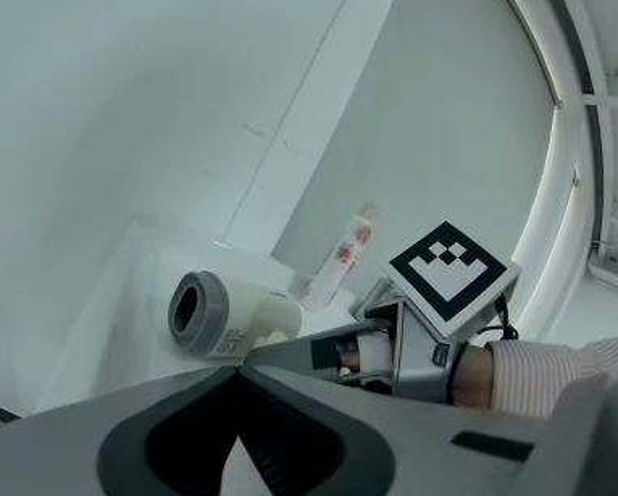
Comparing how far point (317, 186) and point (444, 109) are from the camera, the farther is point (444, 109).
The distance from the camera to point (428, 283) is 5.8 inches.
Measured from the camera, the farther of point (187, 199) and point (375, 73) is point (375, 73).
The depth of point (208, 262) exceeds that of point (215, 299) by 8.0 inches.
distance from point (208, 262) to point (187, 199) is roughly 4.3 inches
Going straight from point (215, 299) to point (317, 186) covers 19.9 inches.
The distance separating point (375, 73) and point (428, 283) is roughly 26.3 inches.
